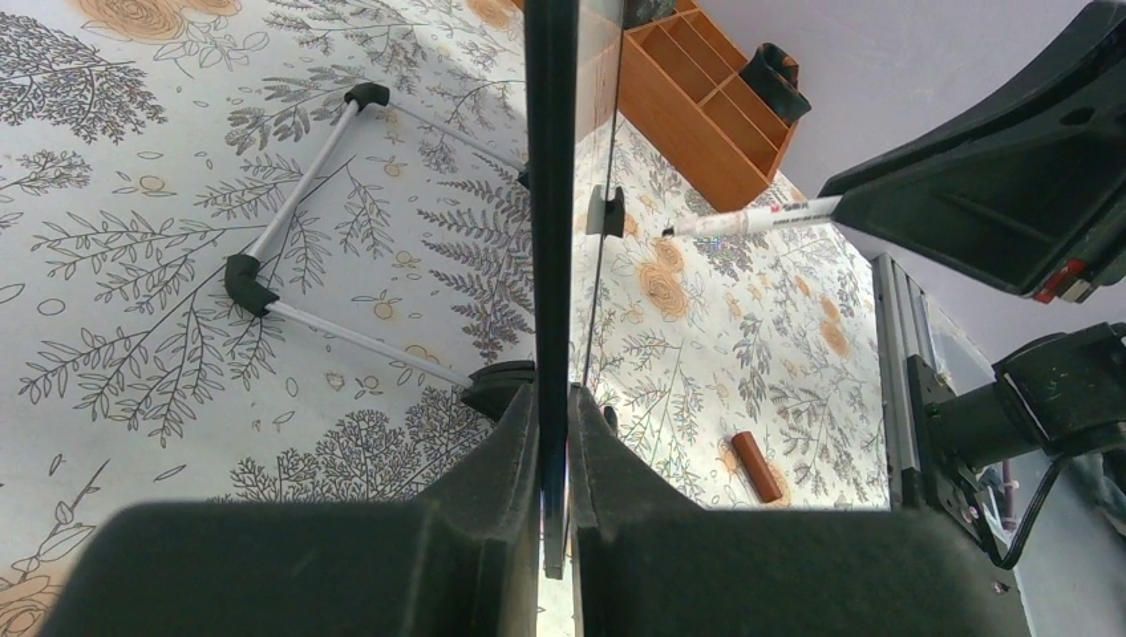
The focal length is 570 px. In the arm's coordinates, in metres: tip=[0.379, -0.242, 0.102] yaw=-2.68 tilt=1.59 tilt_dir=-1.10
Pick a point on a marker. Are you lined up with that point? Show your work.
Marker: at (788, 215)
Going straight down, the gripper lands at: (419, 517)
Gap right in the picture: about 0.083 m
Gap up in the picture: about 0.096 m
Picture right, in the arm's axes = (cos(yaw), sin(yaw)) = (cos(-2.68), sin(-2.68)) = (-0.895, -0.445)
Picture up, in the arm's axes = (-sin(yaw), cos(yaw)) = (0.445, -0.895)
Move = gap right * picture right + gap up * picture up = 0.083 * (-0.895, -0.445) + 0.096 * (0.445, -0.895) = (-0.032, -0.123) m
Goal = tip + move = (0.379, -0.242) + (-0.032, -0.123) = (0.347, -0.365) m
Distance to move = sqrt((-0.032)^2 + (-0.123)^2) = 0.127 m
Lined up (within 0.02 m)? 0.127 >= 0.02, so no
